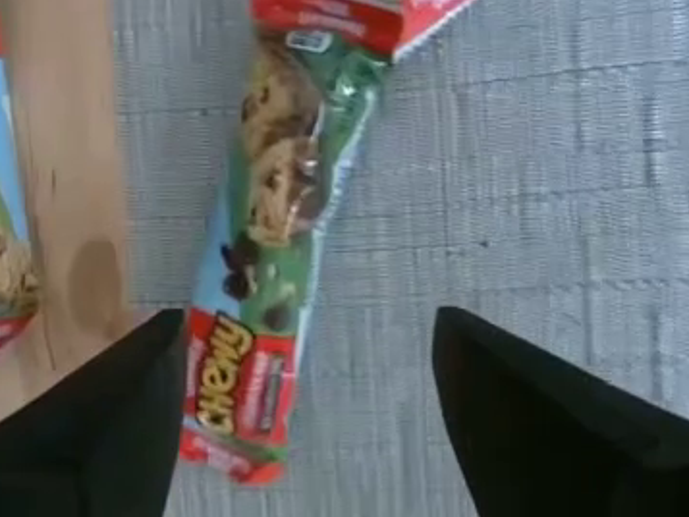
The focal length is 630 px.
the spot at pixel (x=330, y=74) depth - 15.1 cm
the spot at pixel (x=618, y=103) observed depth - 16.9 cm
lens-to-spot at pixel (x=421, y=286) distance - 17.6 cm
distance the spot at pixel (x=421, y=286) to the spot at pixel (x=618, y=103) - 6.9 cm
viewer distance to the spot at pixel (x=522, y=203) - 17.3 cm
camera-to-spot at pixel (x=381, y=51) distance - 15.0 cm
